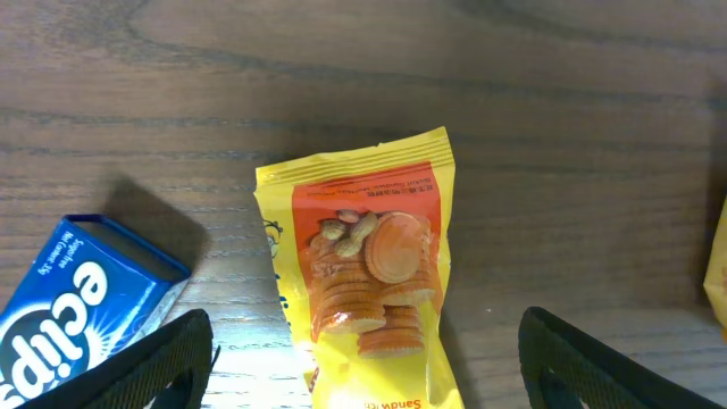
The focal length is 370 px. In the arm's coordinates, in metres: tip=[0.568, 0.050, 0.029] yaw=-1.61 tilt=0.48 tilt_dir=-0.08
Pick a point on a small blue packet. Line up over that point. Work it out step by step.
Small blue packet: at (102, 285)
Spot straight below the gripper: (359, 327)
Gap right in the picture ≈ -0.076 m
Gap up in the picture ≈ 0.011 m
Picture right, in the arm's axes = (cos(yaw), sin(yaw)) = (cos(-1.61), sin(-1.61)) = (-0.039, -0.999)
Picture up, in the arm's axes = (-sin(yaw), cos(yaw)) = (0.999, -0.039)
Move = gap right × picture right + gap up × picture up = -0.076 × (-0.039, -0.999) + 0.011 × (0.999, -0.039) = (0.014, 0.075) m
Target = tip + move = (0.568, 0.050) + (0.014, 0.075) = (0.582, 0.125) m
Length of the move = √(0.014² + 0.075²) = 0.076 m
Already lined up (within 0.02 m)? 0.076 ≥ 0.02, so no
